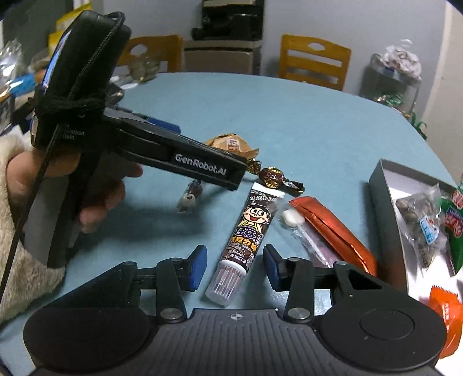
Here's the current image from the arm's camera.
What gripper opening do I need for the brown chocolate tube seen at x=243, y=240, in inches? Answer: 0.9 in
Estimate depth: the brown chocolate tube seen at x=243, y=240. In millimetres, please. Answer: Around 163 mm.
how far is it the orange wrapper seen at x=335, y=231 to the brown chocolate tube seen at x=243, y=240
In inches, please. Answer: It's about 3.2 in.
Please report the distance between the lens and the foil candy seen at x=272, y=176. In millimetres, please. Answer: Estimated at 222 mm.
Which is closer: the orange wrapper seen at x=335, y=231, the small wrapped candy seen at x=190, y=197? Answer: The orange wrapper, I think.
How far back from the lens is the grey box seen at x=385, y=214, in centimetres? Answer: Looks like 17.6 cm.
